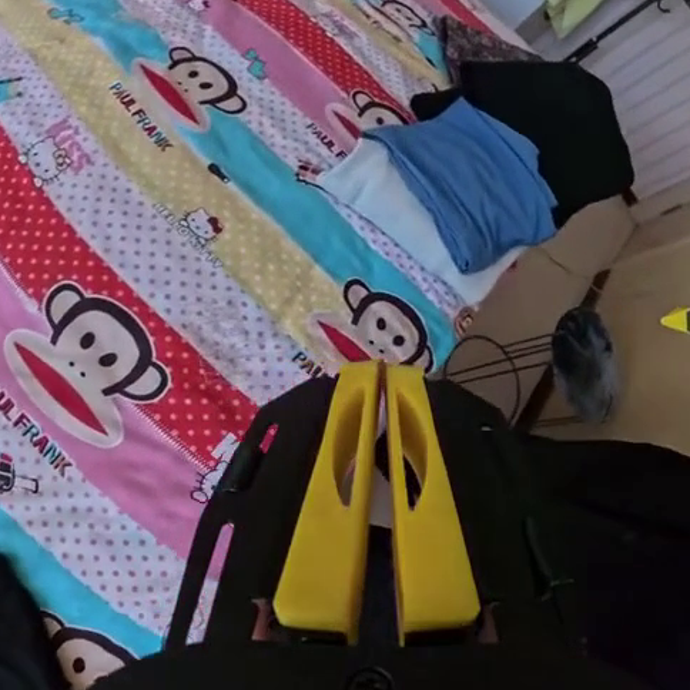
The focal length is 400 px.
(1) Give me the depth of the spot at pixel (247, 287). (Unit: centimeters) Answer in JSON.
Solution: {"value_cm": 47.7}
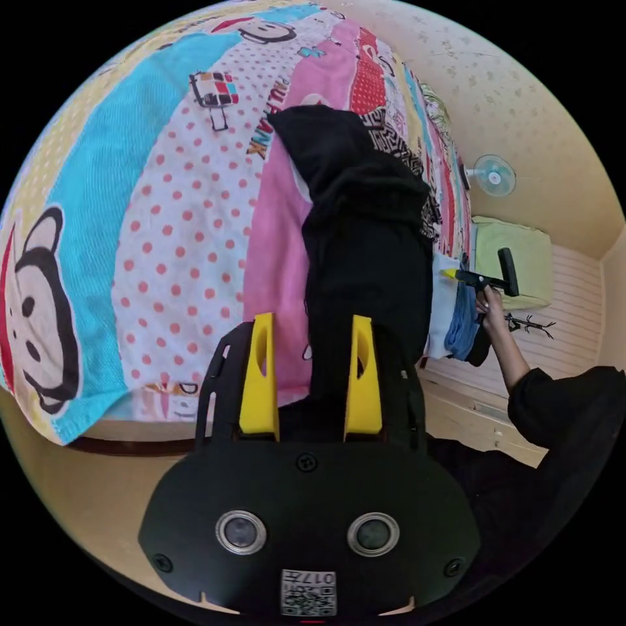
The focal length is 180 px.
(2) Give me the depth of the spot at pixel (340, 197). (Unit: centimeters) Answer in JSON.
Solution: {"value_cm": 15.9}
